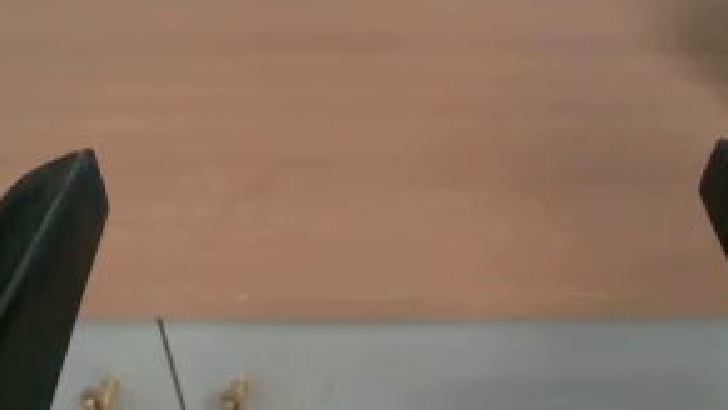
the surface at (486, 13) camera distance: 650 mm
estimated depth of the surface at (296, 298): 413 mm
the surface at (306, 223) z-depth: 455 mm
Euclidean the surface at (228, 18)–the surface at (486, 13): 202 mm
depth of the surface at (549, 171): 492 mm
the surface at (631, 96) vs the surface at (153, 236) nearer: the surface at (153, 236)
the surface at (228, 18) distance to camera: 643 mm
